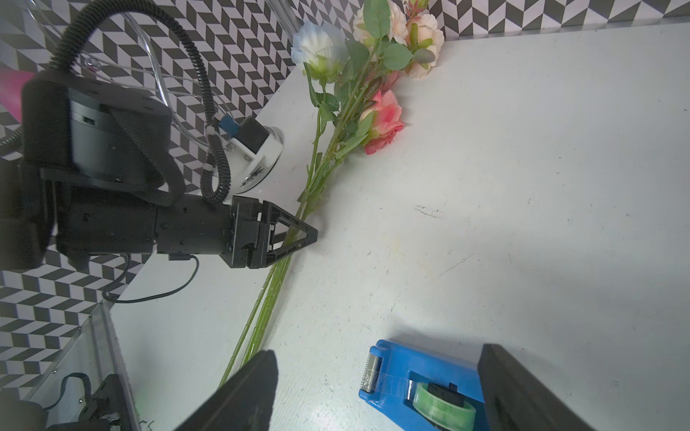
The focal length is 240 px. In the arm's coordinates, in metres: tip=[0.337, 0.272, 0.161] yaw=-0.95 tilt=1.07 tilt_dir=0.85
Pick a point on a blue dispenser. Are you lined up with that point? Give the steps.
Blue dispenser: at (401, 367)
Going straight down, the gripper lands at: (421, 373)
Offset right in the image ≈ -0.017 m
Offset up in the image ≈ 0.004 m
Image right, in the arm's axes = (cos(yaw), sin(yaw)) = (cos(-0.95), sin(-0.95)) = (0.582, -0.813)
Image up, in the arm's axes = (-sin(yaw), cos(yaw)) = (0.813, 0.582)
Move = offset right · image right + offset up · image up = -0.017 · (0.582, -0.813) + 0.004 · (0.813, 0.582) = (-0.007, 0.016) m
New position = tip + move = (0.337, 0.272) + (-0.007, 0.016) = (0.330, 0.288) m
Length of the move = √((-0.007)² + 0.016²) = 0.017 m
Lined up (within 0.02 m)? 0.017 < 0.02, so yes
